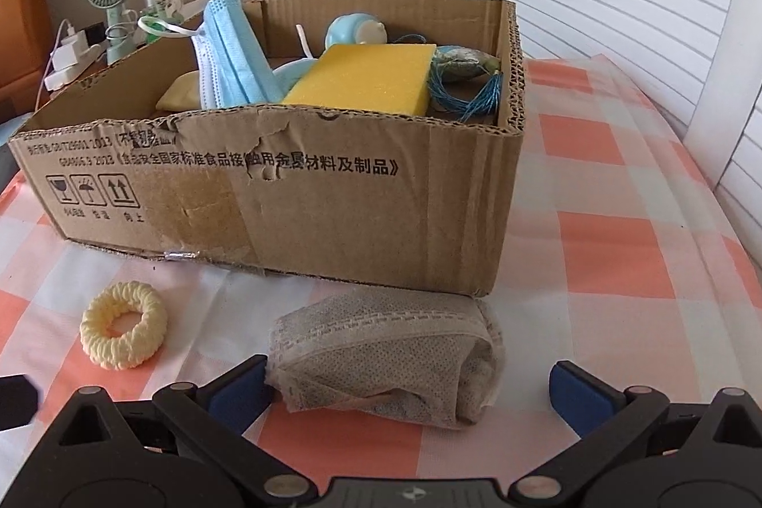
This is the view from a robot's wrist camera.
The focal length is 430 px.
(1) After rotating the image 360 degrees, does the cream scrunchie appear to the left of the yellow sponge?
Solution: Yes
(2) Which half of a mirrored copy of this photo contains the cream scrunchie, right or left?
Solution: Right
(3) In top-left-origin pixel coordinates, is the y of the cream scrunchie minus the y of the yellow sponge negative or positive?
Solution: Positive
